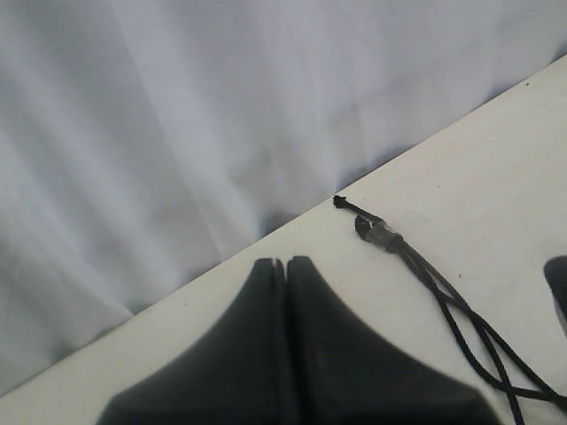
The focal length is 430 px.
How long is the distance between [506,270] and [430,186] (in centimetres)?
16.2

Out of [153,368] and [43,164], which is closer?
[43,164]

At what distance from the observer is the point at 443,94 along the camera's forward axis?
2.150ft

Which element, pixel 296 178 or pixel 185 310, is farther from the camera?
pixel 296 178

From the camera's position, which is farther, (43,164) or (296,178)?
(296,178)

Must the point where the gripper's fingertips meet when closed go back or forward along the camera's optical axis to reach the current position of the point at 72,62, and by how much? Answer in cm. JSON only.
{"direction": "forward", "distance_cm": 27.1}

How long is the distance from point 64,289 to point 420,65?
1.728 feet

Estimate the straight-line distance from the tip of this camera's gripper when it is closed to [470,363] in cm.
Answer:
35.6

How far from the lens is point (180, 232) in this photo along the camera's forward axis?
0.537 metres

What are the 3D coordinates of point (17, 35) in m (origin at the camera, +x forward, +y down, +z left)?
(0.362, -0.129, 0.218)

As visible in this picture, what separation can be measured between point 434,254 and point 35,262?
0.431 metres

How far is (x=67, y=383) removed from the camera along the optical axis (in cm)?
50.5

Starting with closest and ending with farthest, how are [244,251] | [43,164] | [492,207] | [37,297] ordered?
1. [43,164]
2. [37,297]
3. [492,207]
4. [244,251]

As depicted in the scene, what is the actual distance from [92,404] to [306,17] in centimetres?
48.3

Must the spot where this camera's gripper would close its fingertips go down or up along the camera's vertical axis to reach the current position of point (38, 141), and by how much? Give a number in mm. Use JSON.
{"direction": "up", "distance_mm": 80}

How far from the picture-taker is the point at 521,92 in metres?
0.711

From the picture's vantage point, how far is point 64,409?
0.481 metres

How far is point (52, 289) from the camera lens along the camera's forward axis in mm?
471

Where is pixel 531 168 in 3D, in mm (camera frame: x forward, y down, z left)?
(575, -32, -325)

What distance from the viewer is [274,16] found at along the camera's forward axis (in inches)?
18.31

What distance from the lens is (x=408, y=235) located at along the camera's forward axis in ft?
1.774

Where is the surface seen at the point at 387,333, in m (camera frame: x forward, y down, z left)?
(0.450, 0.144, -0.109)

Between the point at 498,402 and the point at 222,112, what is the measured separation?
0.385 meters

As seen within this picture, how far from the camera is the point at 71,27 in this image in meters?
0.377

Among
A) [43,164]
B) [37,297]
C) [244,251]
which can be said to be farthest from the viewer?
[244,251]

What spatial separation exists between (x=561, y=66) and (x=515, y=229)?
39.7 centimetres

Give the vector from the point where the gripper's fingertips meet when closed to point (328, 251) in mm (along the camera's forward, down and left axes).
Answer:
(436, 44, -58)
